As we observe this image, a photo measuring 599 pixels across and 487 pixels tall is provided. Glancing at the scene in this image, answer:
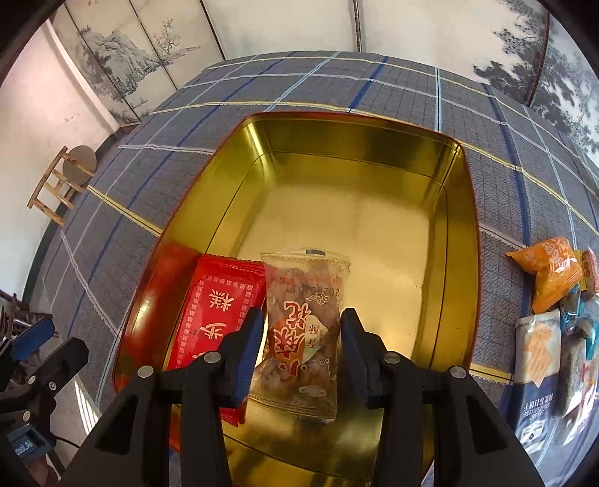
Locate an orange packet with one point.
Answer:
[554,270]

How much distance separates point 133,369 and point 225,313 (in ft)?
0.256

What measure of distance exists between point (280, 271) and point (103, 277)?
21.8 cm

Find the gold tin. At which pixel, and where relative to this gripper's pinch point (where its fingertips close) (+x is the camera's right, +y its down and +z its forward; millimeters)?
(356,150), offset (46, -123, 47)

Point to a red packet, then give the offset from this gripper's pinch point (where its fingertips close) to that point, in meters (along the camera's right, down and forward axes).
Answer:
[221,311], offset (-0.051, 0.000, 0.006)

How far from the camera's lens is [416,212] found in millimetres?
159

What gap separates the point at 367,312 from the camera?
13.7 cm

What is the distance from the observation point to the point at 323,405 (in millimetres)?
108

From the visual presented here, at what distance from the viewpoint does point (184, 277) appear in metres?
0.150

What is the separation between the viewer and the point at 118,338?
15.6 cm

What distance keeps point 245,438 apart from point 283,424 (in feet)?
0.096

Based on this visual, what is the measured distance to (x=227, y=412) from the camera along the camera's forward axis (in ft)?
0.373

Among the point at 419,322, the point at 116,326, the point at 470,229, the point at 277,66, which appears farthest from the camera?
the point at 277,66

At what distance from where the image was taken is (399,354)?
0.077m

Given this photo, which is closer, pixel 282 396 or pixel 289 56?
pixel 282 396

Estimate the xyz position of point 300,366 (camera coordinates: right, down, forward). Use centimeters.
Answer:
(0.0, 6.0, 11.3)

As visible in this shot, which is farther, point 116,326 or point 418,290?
point 116,326

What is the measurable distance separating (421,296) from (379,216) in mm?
66

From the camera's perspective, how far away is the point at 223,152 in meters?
0.157

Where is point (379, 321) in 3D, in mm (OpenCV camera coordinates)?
(49, 42, 133)
